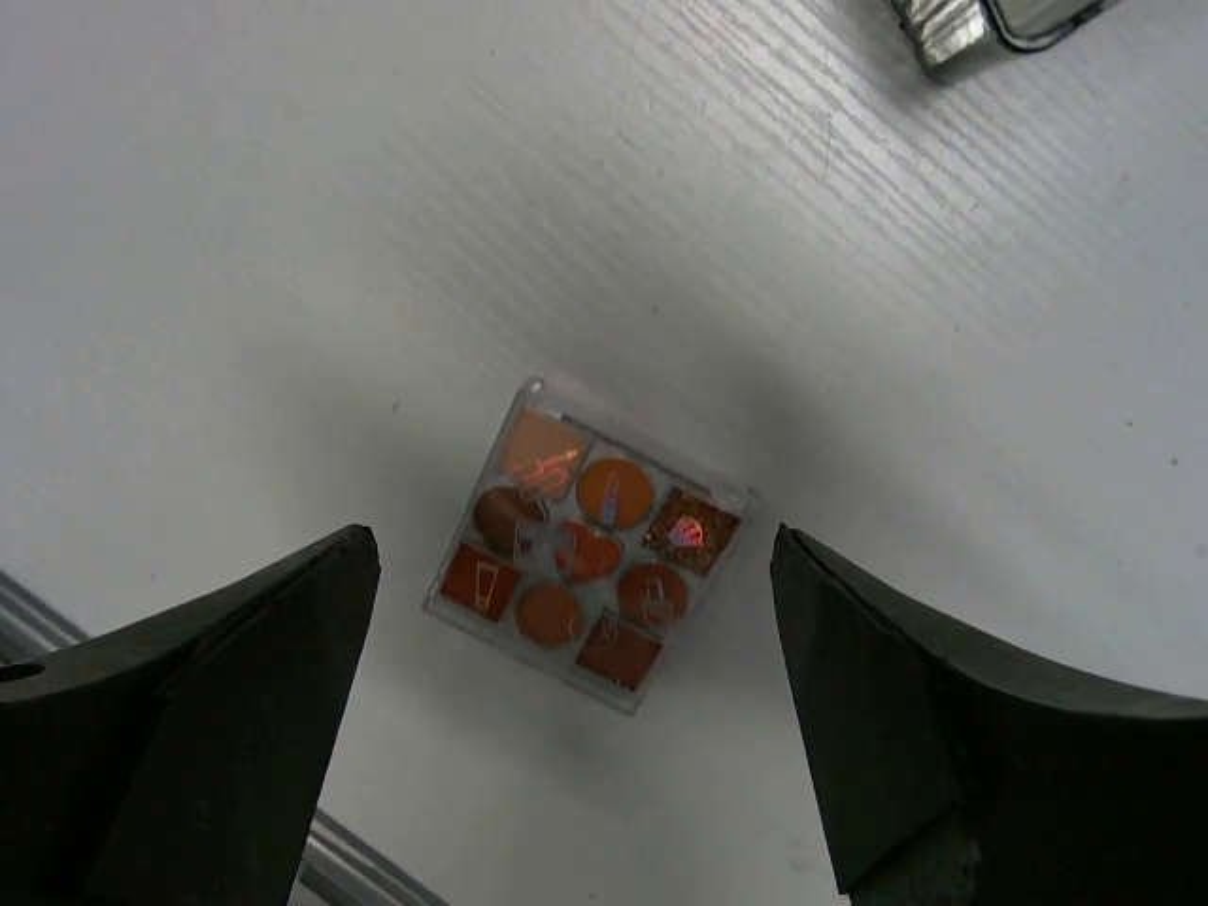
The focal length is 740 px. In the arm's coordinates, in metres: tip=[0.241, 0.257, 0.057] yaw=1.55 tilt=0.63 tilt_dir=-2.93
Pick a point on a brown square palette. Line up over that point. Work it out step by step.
Brown square palette: at (593, 542)
Going straight down, the gripper lands at: (606, 488)
Gap right in the picture ≈ -0.003 m
Gap up in the picture ≈ -0.015 m
Picture right, in the arm's axes = (cos(yaw), sin(yaw)) = (cos(1.55), sin(1.55)) = (0.021, 1.000)
Picture up, in the arm's axes = (-sin(yaw), cos(yaw)) = (-1.000, 0.021)
Move = gap right · picture right + gap up · picture up = -0.003 · (0.021, 1.000) + (-0.015) · (-1.000, 0.021) = (0.015, -0.003) m
Goal = tip + move = (0.241, 0.257) + (0.015, -0.003) = (0.256, 0.254) m
Distance to move = √(0.015² + (-0.003)²) = 0.015 m
Lined up to begin with (within 0.02 m)? 0.015 < 0.02, so yes
